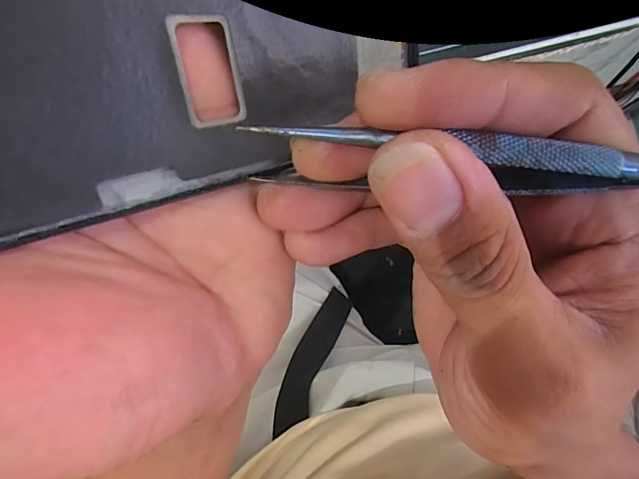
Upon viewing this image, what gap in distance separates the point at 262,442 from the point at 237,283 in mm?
304

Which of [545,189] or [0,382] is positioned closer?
[0,382]

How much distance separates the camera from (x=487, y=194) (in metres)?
0.084

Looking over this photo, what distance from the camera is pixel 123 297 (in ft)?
0.283

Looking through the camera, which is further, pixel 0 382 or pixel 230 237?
pixel 230 237

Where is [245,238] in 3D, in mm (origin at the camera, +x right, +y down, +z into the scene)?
(-17, 0, 106)

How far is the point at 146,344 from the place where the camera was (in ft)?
0.280

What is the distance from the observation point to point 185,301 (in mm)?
97

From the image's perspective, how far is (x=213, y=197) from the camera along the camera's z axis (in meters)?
0.101

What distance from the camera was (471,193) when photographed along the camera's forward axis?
0.270 ft

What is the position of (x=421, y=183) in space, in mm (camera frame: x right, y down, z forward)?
(19, -11, 79)

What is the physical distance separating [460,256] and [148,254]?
0.066m

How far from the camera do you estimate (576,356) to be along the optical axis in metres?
0.087

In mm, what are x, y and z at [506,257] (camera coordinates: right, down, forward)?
(40, 4, 86)

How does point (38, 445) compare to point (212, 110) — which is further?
point (212, 110)

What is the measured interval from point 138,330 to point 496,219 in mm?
73

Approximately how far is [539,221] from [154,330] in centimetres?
9.2

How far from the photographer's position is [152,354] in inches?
3.40

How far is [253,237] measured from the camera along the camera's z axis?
0.107 metres

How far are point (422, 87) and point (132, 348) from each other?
0.232ft
